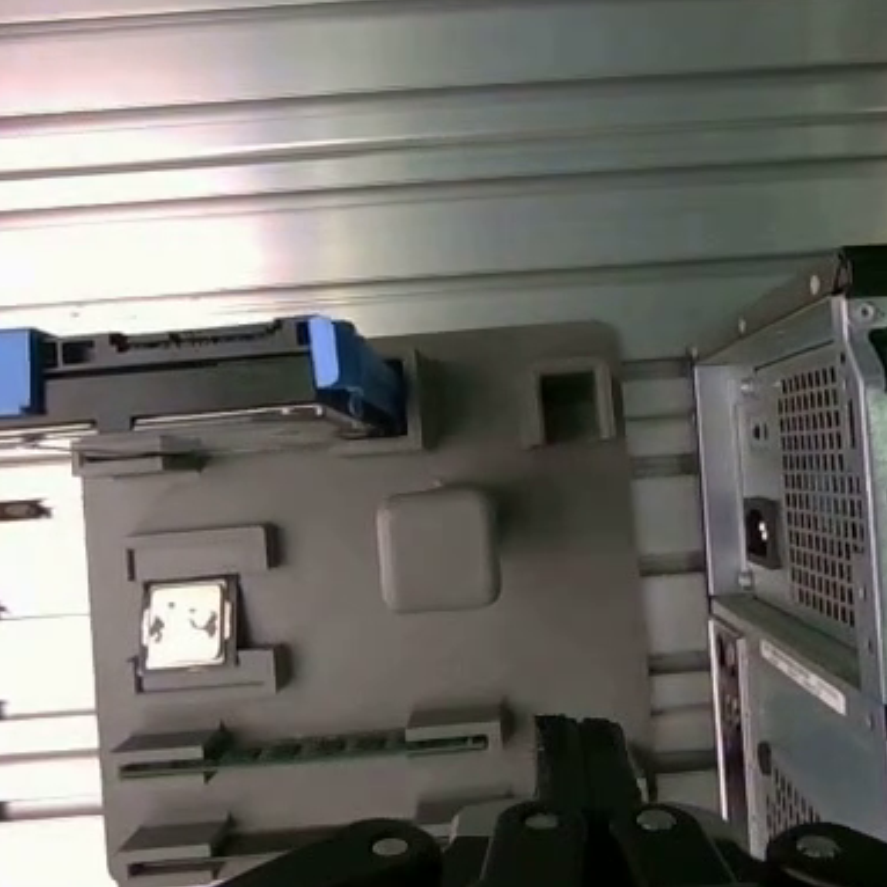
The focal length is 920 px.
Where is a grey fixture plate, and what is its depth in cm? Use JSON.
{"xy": [468, 605], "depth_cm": 22.5}
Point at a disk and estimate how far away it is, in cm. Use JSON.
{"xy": [123, 378], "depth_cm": 21.5}
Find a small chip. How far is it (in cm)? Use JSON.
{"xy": [188, 626], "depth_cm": 34.9}
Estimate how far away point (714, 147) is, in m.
0.378
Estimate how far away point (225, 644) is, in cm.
34.7
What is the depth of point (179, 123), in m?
0.376
